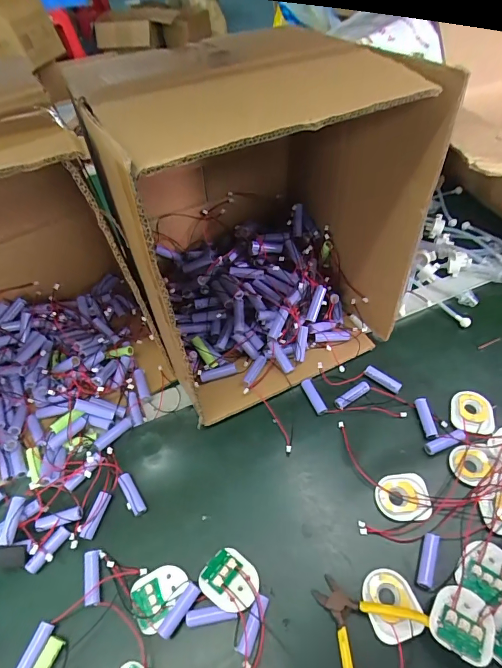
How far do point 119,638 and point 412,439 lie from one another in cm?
38.5

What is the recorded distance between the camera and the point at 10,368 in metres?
0.542

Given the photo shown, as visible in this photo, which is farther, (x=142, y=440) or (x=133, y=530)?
(x=142, y=440)

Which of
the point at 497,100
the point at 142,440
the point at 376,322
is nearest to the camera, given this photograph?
the point at 142,440

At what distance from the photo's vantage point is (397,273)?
49.7 cm

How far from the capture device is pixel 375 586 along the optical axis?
39.8 cm

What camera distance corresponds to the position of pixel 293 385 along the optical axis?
541 mm

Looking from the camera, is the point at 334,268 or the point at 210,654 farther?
the point at 334,268

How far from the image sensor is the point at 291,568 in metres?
0.417

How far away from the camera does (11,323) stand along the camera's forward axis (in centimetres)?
59.1

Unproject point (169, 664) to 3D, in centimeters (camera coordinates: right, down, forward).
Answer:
(-7.7, 31.3, 37.6)

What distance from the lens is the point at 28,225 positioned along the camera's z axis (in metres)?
0.565

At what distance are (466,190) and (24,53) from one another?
2.396m

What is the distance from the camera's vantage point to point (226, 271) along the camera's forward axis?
1.902ft

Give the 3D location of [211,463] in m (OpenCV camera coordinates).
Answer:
(-0.049, 0.160, 0.490)

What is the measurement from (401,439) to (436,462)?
0.151 feet

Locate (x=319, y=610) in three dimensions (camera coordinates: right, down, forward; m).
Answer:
(0.067, 0.272, 0.391)

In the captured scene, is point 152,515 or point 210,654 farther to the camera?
point 152,515

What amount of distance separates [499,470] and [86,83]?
1.998 ft

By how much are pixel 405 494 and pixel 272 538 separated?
0.519 feet

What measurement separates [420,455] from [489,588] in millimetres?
141

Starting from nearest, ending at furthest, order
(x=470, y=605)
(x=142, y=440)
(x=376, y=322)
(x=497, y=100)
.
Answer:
(x=470, y=605), (x=142, y=440), (x=376, y=322), (x=497, y=100)

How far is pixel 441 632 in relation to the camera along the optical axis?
35.1cm
